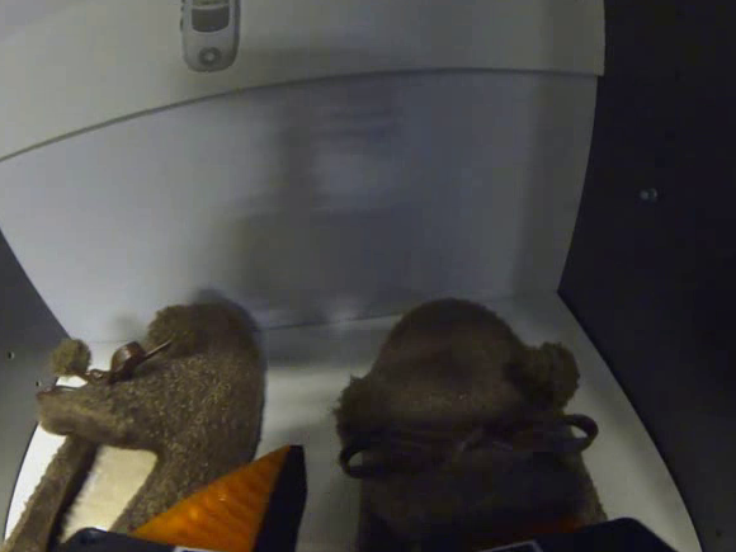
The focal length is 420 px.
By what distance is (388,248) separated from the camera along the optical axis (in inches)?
8.62

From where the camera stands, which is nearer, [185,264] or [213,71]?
[213,71]

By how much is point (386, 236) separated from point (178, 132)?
4.66 inches

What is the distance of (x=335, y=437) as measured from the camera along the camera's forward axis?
18.0cm

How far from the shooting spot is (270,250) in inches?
8.38

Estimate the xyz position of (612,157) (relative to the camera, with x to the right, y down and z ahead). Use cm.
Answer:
(11.7, -6.5, 16.8)

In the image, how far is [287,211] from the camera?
19.8 cm

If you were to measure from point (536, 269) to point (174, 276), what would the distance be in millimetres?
211

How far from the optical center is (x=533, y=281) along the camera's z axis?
0.24m

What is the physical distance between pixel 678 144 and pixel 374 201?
0.14m

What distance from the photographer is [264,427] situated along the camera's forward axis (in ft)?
0.61

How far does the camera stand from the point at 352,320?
0.25 metres

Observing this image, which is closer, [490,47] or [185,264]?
[490,47]

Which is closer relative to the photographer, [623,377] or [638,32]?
[638,32]

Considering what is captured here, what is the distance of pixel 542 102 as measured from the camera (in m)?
0.17

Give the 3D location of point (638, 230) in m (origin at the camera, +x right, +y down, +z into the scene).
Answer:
(0.123, -0.024, 0.160)

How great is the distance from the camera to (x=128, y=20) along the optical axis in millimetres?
123

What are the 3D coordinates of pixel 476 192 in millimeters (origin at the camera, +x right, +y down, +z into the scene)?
(54, -48, 199)

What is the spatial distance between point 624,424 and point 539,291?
0.368 ft

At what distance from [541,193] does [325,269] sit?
12.5cm

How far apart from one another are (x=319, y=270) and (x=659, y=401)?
0.19 metres
